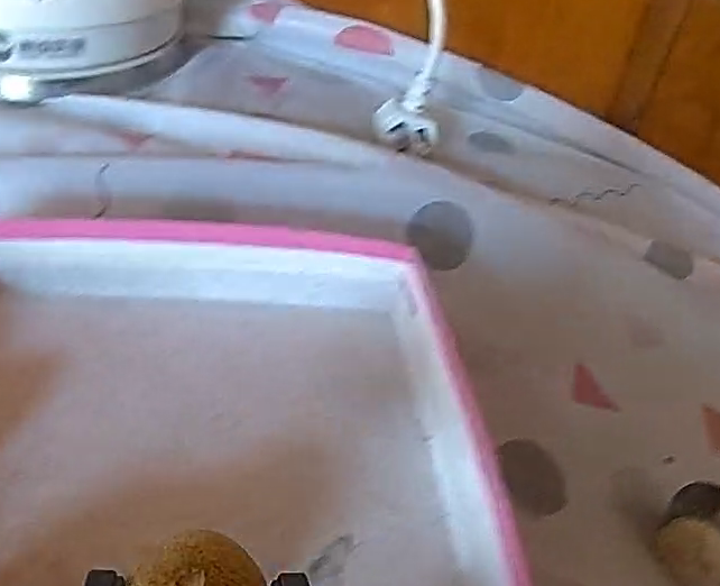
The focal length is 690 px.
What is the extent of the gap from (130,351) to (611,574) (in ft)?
0.59

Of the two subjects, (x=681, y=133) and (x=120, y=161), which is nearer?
(x=120, y=161)

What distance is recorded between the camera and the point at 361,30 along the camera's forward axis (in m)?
0.42

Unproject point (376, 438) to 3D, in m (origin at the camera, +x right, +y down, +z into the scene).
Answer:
(0.006, 0.046, 0.219)

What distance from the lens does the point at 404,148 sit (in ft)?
1.19

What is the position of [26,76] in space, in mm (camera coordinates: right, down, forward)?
(-172, -124, 331)

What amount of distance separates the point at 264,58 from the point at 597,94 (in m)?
0.22

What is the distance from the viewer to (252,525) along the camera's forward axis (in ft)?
0.60

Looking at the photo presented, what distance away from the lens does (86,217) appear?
263 mm

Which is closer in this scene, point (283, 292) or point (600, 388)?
point (283, 292)

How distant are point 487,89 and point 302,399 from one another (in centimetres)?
28.5

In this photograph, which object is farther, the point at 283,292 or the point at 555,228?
the point at 555,228

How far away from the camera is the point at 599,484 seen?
24.0 cm

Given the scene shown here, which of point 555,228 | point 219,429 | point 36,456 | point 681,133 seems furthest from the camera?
point 681,133

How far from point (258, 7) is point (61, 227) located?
26.7 centimetres

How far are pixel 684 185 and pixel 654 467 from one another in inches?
9.61

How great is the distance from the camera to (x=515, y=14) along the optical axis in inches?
16.67

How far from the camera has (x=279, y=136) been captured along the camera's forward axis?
31.1cm

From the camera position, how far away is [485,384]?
0.842 ft

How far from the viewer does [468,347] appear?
26.9cm

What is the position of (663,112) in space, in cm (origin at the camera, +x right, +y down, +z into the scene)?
(21.4, -12.8, 43.5)

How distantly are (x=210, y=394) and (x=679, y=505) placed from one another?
0.17 m

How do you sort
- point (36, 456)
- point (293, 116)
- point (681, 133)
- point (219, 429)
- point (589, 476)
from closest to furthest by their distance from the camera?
point (36, 456)
point (219, 429)
point (589, 476)
point (293, 116)
point (681, 133)
